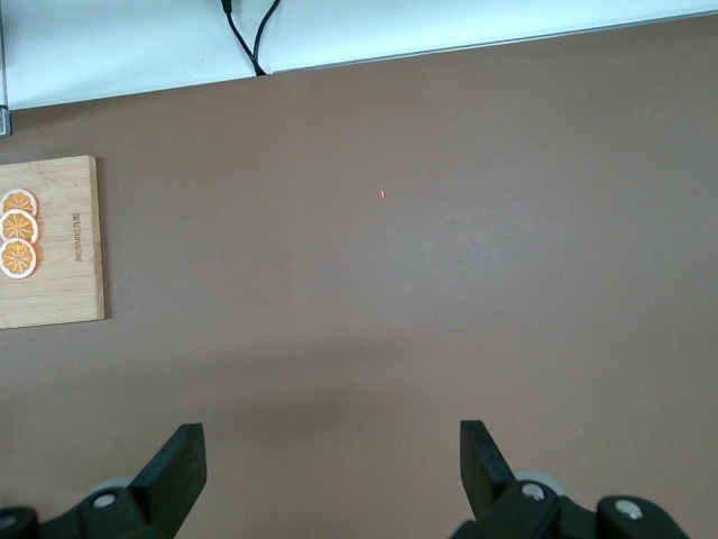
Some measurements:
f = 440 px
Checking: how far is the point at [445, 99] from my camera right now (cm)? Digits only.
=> 60.5
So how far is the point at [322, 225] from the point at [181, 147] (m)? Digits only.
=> 0.239
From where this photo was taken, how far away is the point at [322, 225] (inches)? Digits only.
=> 23.9
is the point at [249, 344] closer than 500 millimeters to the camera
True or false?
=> False
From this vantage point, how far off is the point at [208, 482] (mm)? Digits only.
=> 595
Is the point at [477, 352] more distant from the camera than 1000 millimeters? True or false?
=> False
